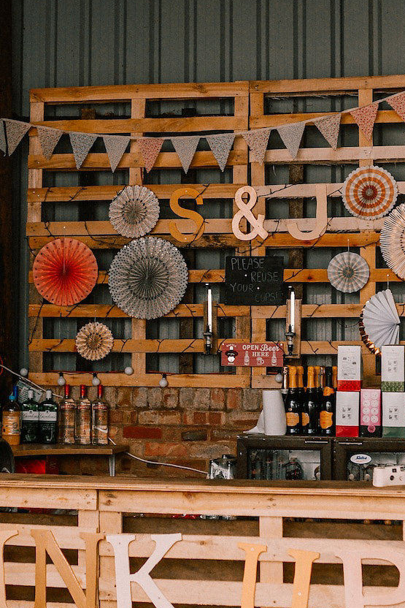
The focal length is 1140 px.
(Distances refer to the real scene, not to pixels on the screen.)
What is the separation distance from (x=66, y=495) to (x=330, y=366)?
2888 millimetres

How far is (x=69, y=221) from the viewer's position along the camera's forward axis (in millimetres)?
7073

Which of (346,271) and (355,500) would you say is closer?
(355,500)

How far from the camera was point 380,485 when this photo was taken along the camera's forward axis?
13.6 ft

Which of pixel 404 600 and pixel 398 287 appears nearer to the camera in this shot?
pixel 404 600

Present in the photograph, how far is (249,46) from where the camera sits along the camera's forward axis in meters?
7.04

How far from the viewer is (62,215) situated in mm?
7139

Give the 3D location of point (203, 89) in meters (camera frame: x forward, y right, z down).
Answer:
(6.90, 0.01, -1.30)

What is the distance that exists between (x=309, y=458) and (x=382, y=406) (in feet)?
1.61

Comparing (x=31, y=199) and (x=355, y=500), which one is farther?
(x=31, y=199)

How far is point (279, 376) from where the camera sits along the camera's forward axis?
6.75 metres

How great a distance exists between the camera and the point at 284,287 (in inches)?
267

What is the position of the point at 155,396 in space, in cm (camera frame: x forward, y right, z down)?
(688, -29, 56)

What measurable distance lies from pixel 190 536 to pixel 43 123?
3.61m

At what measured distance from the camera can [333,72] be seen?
22.7 ft

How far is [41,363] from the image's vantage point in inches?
275

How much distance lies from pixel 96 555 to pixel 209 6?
13.2 ft

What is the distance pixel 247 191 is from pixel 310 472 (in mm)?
1684

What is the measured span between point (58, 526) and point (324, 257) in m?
3.06

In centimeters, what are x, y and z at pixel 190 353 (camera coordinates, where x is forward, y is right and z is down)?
(689, -7, 30)

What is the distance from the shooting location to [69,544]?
4.22 meters
